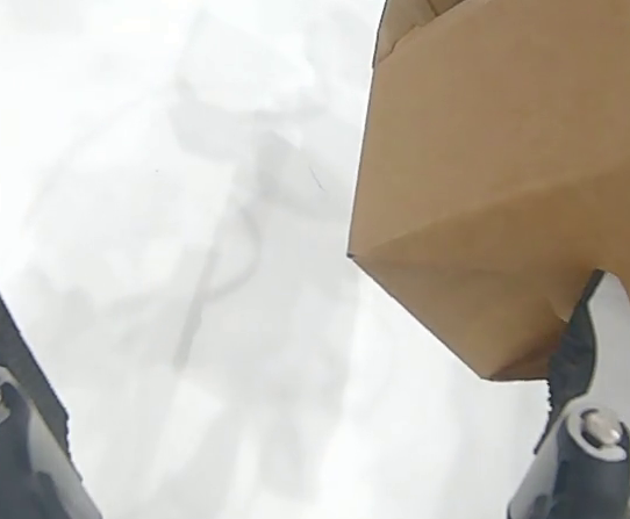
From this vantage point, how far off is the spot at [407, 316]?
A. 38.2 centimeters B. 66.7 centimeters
A
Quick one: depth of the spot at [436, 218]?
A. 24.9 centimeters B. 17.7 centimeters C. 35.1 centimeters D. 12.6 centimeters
D
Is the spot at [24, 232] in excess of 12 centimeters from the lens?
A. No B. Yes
B
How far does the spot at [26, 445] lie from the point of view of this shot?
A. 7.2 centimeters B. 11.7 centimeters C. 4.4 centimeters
A
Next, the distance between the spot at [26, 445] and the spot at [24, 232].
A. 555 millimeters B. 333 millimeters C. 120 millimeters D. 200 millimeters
D
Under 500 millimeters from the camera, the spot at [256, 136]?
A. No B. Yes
B
